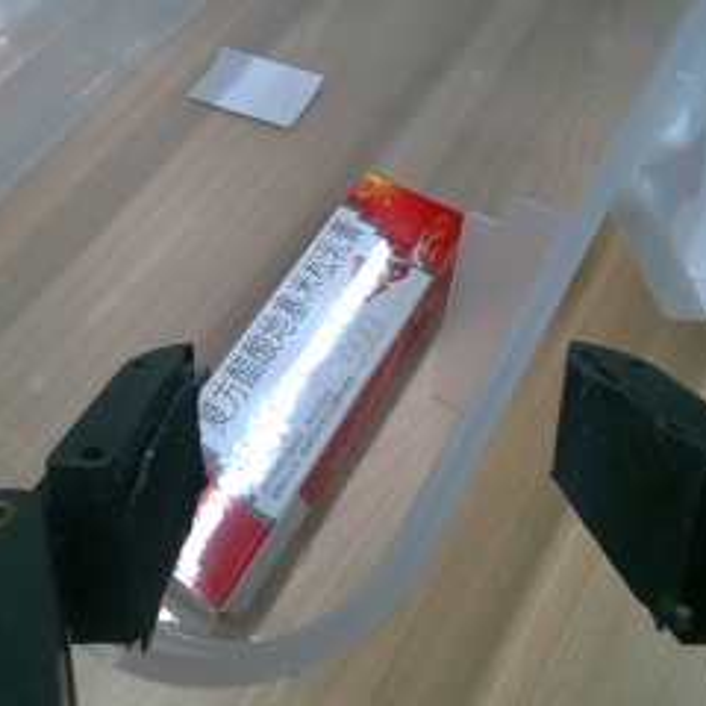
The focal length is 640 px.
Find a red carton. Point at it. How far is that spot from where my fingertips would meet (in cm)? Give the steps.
Where the fingertips would meet: at (366, 395), depth ≈ 11.4 cm
Red carton: at (292, 389), depth ≈ 18.6 cm
Forward = object depth − fingertip depth = 18.6 − 11.4 = 7.2 cm
Right of the fingertips ≈ -1.5 cm
Down from the fingertips ≈ 0.3 cm
Total distance = √(forward² + right² + down²) = √(7.2² + (-1.5)² + 0.3²) = 7.4 cm
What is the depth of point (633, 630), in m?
0.176
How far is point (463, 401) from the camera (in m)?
0.210
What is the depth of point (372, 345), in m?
0.192
